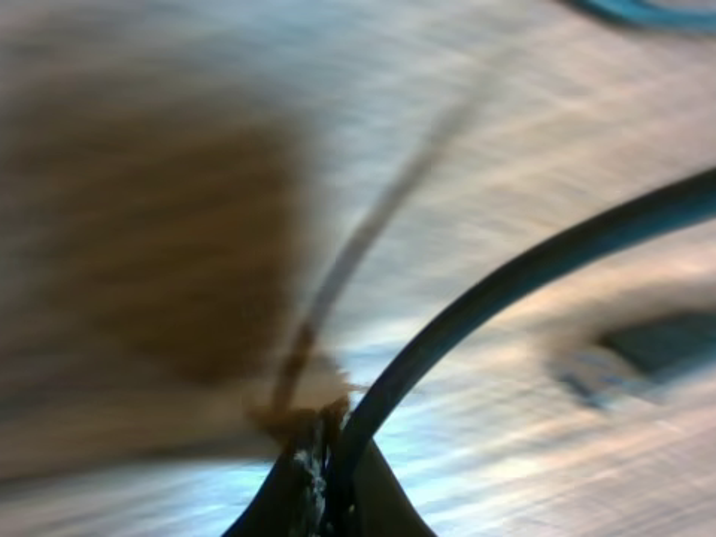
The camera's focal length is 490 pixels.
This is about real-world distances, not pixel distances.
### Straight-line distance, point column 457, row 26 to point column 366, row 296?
Roughly 0.049 meters in a straight line.

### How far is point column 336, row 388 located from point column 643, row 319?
Roughly 0.071 meters in a straight line.

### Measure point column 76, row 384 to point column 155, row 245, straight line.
About 0.028 meters.

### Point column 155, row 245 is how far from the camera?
I'd say 0.078 meters.

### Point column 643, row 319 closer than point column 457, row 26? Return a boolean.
false

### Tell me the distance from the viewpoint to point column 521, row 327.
I'd say 0.102 meters.

